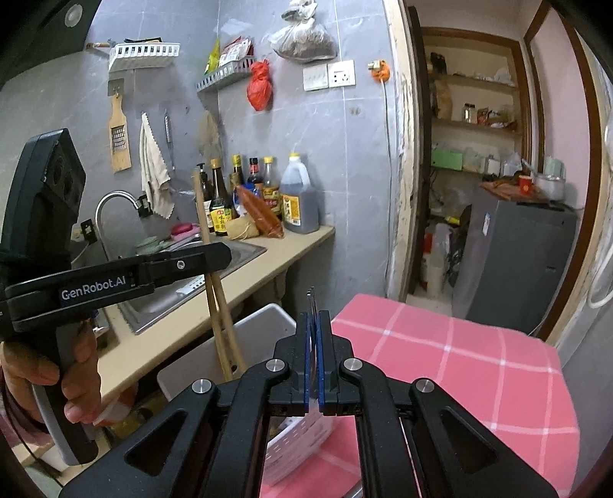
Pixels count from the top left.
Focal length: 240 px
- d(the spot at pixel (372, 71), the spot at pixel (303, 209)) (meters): 0.47
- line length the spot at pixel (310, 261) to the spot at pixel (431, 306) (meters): 1.06
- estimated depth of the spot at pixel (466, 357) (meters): 0.27
